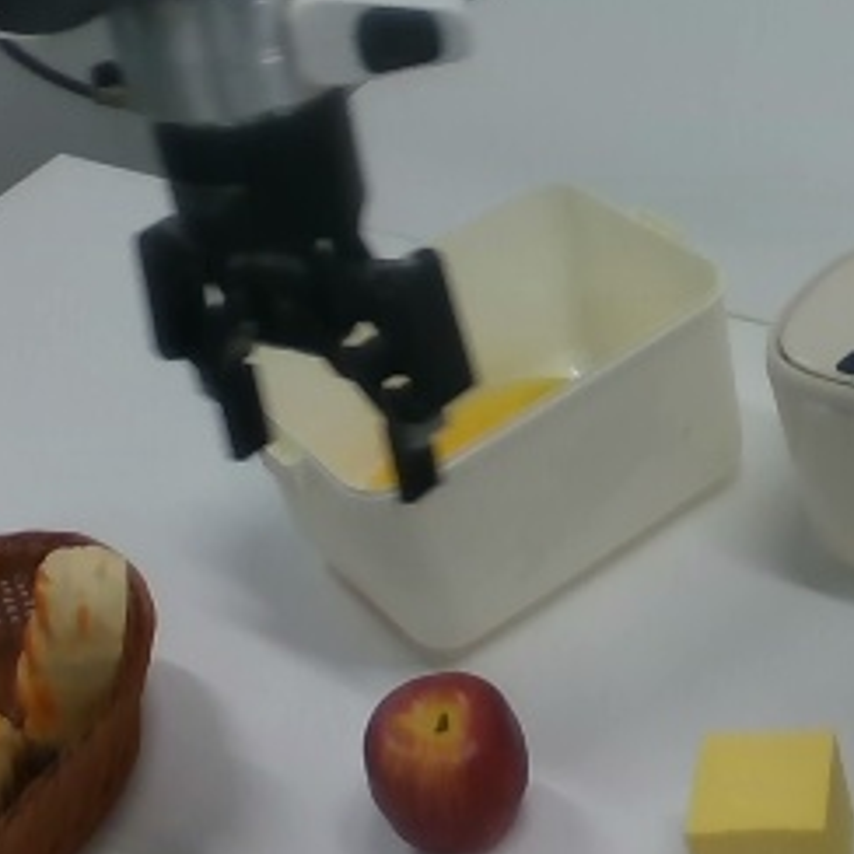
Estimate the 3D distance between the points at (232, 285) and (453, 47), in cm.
13.2
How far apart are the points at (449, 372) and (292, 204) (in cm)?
8.8
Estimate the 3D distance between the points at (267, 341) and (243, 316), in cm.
1.4
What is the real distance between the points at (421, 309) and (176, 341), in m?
0.134
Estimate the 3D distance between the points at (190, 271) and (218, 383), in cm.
4.9
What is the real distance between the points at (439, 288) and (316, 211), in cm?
5.4
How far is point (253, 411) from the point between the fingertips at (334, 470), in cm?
4.7
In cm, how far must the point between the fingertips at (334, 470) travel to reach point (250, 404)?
4.9
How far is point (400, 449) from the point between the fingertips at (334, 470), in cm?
5.5
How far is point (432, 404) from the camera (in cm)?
79.2
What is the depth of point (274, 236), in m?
0.781
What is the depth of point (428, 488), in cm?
82.8
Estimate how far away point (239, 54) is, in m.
0.747
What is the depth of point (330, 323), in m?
0.809
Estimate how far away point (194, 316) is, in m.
0.888
